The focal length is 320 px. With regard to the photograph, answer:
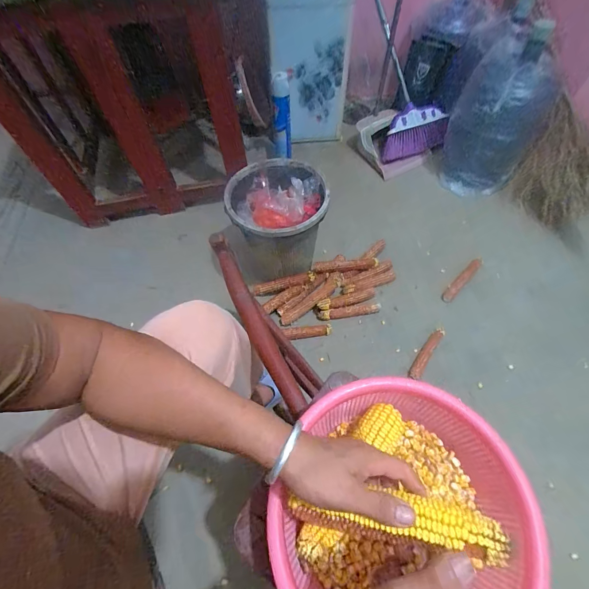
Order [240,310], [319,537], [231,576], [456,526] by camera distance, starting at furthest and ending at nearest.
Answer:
1. [231,576]
2. [240,310]
3. [319,537]
4. [456,526]

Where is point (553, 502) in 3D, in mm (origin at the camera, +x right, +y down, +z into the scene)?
(584, 470, 710)

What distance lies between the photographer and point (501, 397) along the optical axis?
82.9 centimetres

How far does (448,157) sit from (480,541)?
1.267 metres

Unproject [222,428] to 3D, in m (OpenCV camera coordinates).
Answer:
(-0.067, 0.124, 0.292)

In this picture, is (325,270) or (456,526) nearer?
(456,526)

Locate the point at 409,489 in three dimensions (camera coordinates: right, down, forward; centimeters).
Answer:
(10.9, 18.4, 29.8)

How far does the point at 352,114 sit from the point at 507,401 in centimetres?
150.2

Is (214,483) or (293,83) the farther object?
(293,83)

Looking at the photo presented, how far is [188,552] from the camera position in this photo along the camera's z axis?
2.236 feet

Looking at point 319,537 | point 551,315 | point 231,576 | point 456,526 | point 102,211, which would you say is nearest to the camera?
point 456,526

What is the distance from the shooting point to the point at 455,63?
128.9cm

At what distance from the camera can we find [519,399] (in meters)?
0.823

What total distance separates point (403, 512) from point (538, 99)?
126.7cm

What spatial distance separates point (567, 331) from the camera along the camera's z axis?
0.899 metres

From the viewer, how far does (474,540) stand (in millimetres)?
258

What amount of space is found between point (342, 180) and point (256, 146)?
44.7 centimetres

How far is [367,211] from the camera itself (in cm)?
127.1

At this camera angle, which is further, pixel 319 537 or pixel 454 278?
pixel 454 278

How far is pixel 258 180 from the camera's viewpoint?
2.686 feet

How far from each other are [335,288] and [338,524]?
71.6cm

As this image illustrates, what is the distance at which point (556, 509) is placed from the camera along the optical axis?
0.703 meters

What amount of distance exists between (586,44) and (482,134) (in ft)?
1.139
